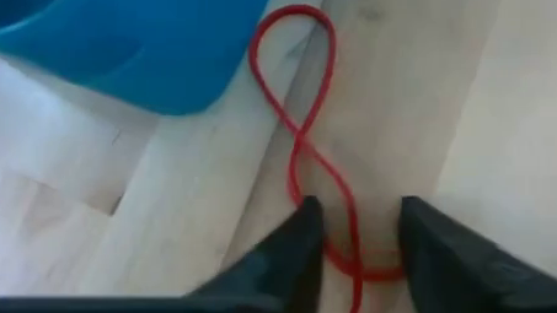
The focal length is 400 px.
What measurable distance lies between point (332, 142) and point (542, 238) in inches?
2.15

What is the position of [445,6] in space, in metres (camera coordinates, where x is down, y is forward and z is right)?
(-0.040, 0.101, 0.045)

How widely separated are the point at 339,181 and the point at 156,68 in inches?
1.99

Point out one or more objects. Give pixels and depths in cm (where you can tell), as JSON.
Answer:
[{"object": "blue basket", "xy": [116, 6], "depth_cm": 7.3}, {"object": "red rubber band", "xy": [300, 104]}]

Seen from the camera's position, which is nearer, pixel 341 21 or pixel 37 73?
pixel 341 21

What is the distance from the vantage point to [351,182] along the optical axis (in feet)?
0.327

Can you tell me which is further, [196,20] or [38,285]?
[38,285]

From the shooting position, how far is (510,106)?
0.302ft

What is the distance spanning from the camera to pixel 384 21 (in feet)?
0.343

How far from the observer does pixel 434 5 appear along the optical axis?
0.102 metres

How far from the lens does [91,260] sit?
0.115m

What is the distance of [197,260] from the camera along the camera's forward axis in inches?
4.20

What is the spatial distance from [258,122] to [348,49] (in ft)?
0.103

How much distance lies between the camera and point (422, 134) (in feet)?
0.318

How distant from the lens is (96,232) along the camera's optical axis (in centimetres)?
11.6

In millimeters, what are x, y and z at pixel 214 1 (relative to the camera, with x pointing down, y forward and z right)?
(-36, 93, -14)

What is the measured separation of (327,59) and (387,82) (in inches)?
0.69

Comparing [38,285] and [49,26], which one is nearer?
[49,26]
